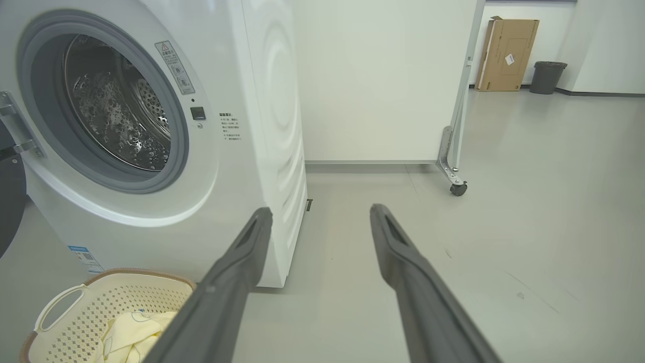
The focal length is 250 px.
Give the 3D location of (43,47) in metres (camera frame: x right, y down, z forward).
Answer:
(-0.464, -0.222, 0.391)

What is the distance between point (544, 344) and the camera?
0.500 metres

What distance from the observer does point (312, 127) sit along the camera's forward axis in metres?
1.071

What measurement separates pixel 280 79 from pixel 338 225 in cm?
51.4

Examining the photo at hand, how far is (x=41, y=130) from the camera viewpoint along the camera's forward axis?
467 millimetres

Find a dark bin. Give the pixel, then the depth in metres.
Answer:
(546, 75), 2.517 metres

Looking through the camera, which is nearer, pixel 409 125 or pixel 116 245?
pixel 116 245

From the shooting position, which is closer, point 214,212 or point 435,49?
point 214,212

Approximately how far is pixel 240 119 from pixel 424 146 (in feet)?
2.960

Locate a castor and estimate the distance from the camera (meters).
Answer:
(458, 189), 0.981 meters

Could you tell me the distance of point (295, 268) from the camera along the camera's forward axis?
711 millimetres

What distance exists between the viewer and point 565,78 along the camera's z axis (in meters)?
2.595

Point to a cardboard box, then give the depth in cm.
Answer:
[506, 53], 247.5 cm

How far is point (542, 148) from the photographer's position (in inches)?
52.38

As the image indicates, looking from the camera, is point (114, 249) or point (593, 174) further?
point (593, 174)

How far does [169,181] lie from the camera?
50.6 centimetres

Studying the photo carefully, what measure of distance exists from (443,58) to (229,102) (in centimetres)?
86.2

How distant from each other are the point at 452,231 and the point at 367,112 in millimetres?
547

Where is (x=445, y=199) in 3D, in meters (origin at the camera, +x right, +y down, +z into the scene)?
(0.487, 0.073, 0.977)

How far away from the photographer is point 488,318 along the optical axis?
0.559 meters
